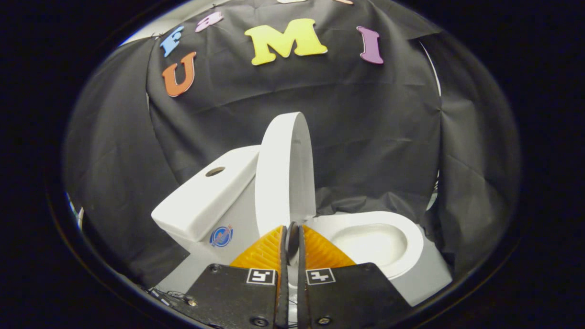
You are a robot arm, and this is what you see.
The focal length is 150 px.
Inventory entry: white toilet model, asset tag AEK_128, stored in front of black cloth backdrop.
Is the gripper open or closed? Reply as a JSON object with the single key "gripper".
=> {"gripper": "closed"}
Which has the larger distance to the camera, the lid seen at (282, 176) or the spot at (195, 119)?
=> spot at (195, 119)
Looking at this photo, what's the depth of the bowl seen at (373, 241)? Give it in cm.
=> 40.1
Say the depth of the spot at (175, 145). Give it in cm.
=> 98.2
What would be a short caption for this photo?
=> Gripper facing a white toilet
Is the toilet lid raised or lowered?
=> Raised
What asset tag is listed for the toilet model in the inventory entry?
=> AEK_128
Tell me the distance from the viewpoint to the spot at (259, 122). Give it in cm.
=> 86.9
